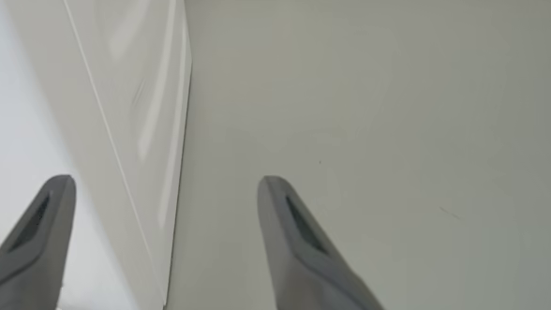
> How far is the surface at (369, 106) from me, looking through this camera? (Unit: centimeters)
about 60.0 centimeters
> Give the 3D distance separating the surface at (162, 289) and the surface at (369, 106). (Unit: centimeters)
about 34.3 centimeters
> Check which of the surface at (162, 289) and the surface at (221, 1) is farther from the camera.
the surface at (221, 1)
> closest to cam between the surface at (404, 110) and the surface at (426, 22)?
the surface at (404, 110)
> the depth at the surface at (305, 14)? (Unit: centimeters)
about 73.2 centimeters
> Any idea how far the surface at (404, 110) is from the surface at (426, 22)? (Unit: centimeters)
about 18.8 centimeters
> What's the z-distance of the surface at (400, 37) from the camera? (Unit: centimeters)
about 68.8 centimeters
